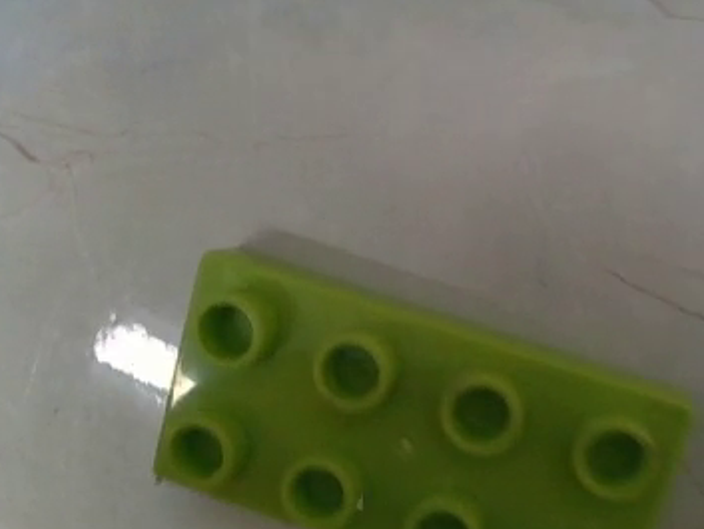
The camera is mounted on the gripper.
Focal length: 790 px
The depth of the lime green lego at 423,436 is 9 cm.
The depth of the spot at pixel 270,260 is 11 cm.
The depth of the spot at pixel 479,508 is 9 cm.
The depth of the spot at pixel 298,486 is 10 cm.
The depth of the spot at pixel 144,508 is 12 cm.
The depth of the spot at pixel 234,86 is 11 cm.
